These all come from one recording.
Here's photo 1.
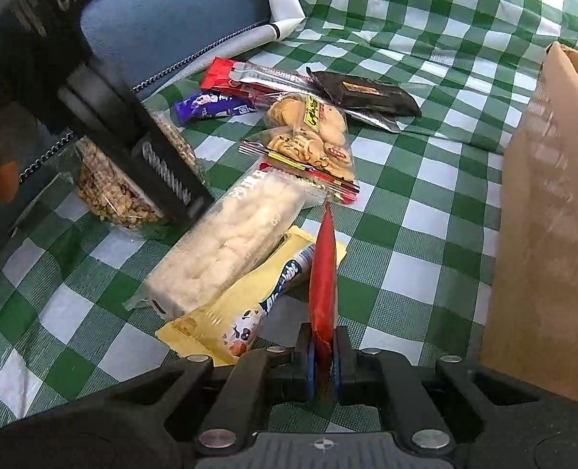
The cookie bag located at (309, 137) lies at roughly 25.6 cm from the camera.
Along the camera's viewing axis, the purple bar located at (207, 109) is 31.4 cm out.
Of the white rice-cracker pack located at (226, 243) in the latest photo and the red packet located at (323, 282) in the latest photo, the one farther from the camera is the white rice-cracker pack.
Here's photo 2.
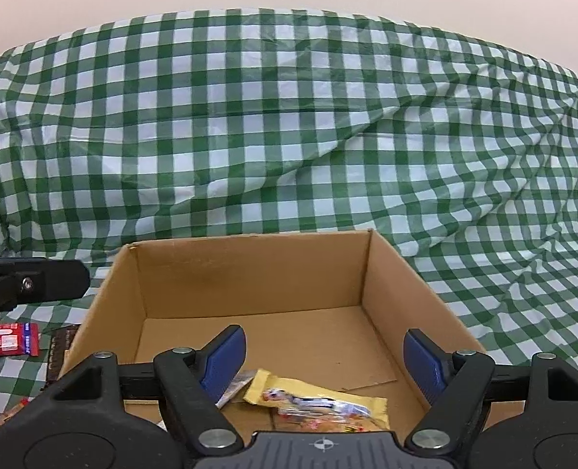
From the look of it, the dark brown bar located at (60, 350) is 36.2 cm from the camera.
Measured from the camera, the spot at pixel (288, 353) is 36.6 cm away.
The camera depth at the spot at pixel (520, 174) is 64.0 cm.
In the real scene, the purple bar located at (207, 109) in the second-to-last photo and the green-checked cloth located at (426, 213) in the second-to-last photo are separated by 21.1 cm, point to point.
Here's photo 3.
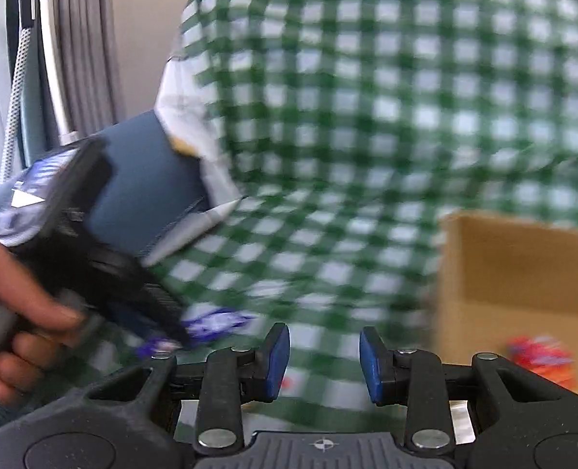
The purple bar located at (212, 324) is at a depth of 35.3 cm.
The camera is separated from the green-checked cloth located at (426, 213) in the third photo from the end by 25.5 cm.
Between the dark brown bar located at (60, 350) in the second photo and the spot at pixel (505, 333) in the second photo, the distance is 57.8 cm.
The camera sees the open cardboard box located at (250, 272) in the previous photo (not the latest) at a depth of 40.2 cm.
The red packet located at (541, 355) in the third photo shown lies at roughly 24.4 cm from the camera.
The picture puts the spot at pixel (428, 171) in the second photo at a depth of 63.7 cm.
